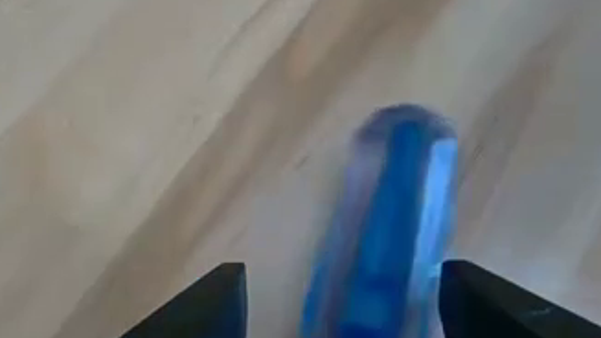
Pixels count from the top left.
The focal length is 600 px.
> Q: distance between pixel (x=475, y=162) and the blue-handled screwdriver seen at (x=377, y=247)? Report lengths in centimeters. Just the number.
3.3
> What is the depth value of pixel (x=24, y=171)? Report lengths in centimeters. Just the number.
14.7
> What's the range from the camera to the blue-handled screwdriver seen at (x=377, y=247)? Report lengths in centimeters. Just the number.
13.1
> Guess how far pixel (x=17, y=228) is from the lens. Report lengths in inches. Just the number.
5.6
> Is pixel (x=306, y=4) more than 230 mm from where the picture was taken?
No
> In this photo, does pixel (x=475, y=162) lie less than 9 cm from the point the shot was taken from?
No
